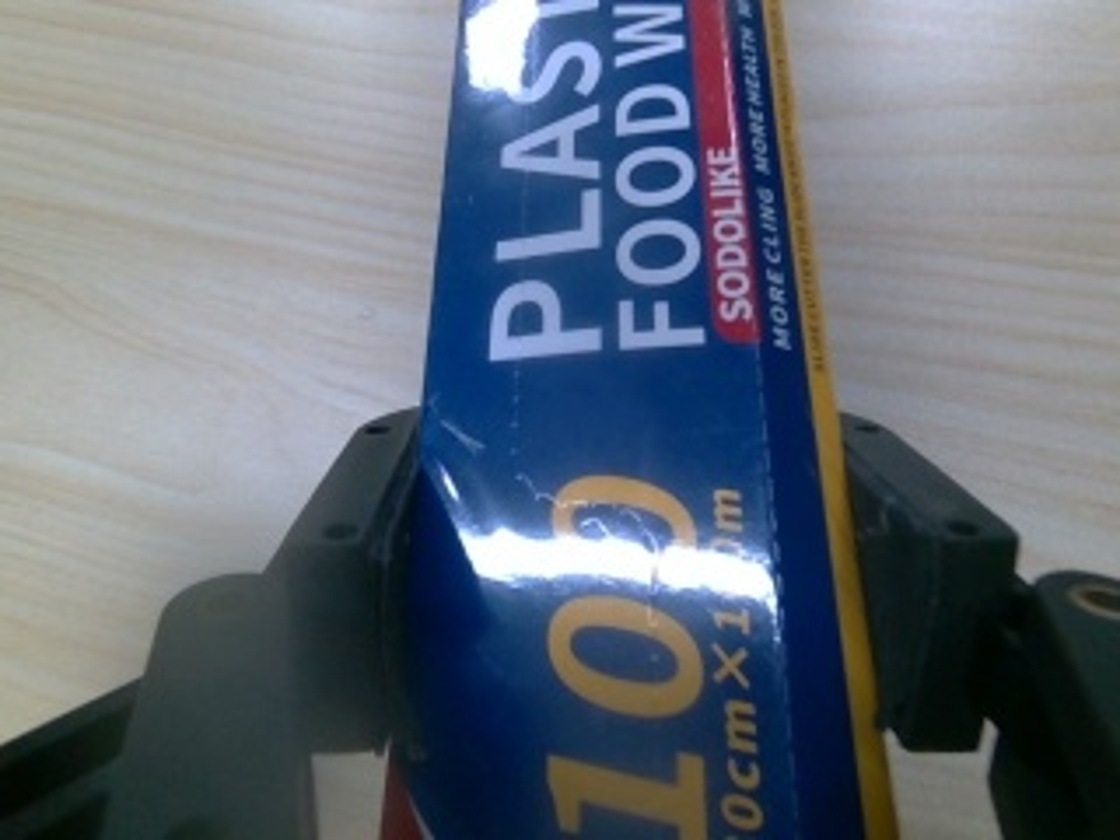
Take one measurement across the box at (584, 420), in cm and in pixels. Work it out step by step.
Physical span ≈ 4.6 cm
Opposite edges: (425, 420), (834, 420)
Span in pixels = 834 - 425 = 409 px
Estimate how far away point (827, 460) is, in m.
0.08
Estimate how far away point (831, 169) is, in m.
0.17
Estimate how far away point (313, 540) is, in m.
0.07
